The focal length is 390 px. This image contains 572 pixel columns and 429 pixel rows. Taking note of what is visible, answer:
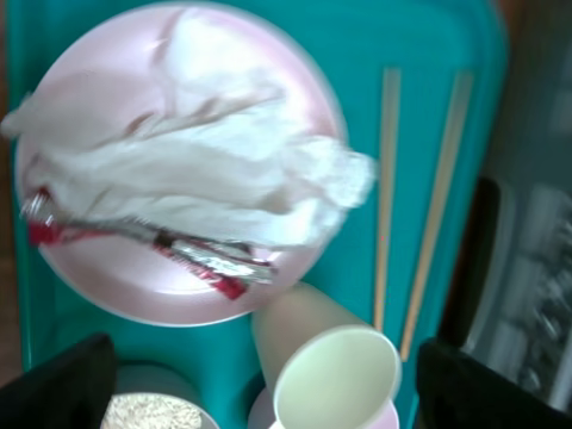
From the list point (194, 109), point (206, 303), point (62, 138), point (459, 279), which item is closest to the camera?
point (62, 138)

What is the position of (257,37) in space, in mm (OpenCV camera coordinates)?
(-16, -101, 221)

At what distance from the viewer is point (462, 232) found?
33.2cm

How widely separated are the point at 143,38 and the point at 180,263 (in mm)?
135

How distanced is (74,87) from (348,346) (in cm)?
20.4

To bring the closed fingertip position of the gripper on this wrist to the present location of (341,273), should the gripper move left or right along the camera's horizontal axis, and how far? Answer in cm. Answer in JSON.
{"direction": "right", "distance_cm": 4.8}

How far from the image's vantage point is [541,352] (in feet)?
0.909

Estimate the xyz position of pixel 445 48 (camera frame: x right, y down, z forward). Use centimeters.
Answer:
(11.5, -12.0, 28.4)

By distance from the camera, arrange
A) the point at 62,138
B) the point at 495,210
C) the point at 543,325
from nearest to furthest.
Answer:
the point at 62,138, the point at 543,325, the point at 495,210

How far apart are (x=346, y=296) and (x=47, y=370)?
0.258m

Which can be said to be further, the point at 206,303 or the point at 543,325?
the point at 543,325

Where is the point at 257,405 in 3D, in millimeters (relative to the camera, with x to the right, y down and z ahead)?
(-22, 147, 295)

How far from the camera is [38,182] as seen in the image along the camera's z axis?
18.2cm

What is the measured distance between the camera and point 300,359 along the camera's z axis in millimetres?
200

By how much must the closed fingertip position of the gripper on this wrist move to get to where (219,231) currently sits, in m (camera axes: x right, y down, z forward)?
(-0.031, -0.025, 0.118)

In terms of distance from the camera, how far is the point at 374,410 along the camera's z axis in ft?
0.762

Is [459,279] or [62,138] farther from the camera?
[459,279]

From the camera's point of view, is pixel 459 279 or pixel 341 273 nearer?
pixel 341 273

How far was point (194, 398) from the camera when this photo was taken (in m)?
0.245

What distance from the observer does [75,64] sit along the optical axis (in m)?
0.196

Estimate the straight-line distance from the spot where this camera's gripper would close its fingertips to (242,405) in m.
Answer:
0.237

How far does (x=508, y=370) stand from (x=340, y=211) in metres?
0.184

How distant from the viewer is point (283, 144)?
25.0 centimetres

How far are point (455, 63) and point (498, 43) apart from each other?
0.035m

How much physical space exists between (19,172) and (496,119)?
0.326 metres

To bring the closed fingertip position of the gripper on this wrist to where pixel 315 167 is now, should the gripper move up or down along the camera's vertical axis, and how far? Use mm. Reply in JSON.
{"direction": "up", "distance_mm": 64}

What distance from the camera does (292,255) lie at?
0.871 ft
